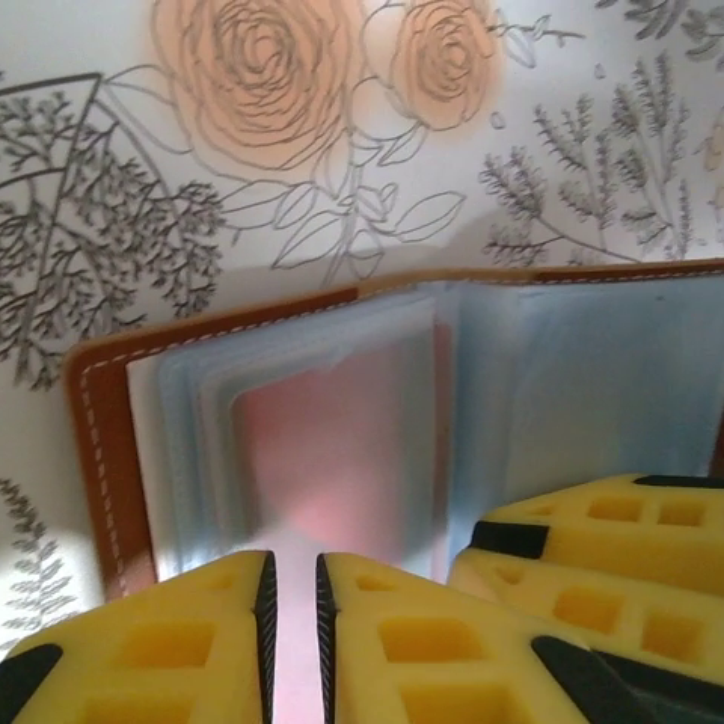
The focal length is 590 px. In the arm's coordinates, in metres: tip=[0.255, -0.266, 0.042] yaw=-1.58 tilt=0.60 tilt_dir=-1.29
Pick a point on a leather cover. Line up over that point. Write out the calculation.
Leather cover: at (94, 376)
Where the gripper would land: (252, 535)
Offset right in the image ~ -0.022 m
Offset up in the image ~ 0.032 m
Image right, in the arm's axes = (cos(yaw), sin(yaw)) = (cos(-1.58), sin(-1.58)) = (-0.009, -1.000)
Image up, in the arm's axes = (-sin(yaw), cos(yaw)) = (1.000, -0.009)
Move = offset right * image right + offset up * image up = -0.022 * (-0.009, -1.000) + 0.032 * (1.000, -0.009) = (0.032, 0.022) m
New position = tip + move = (0.255, -0.266) + (0.032, 0.022) = (0.287, -0.244) m
Length of the move = sqrt(0.032**2 + 0.022**2) = 0.039 m
Already lined up (within 0.02 m)? 0.039 >= 0.02, so no
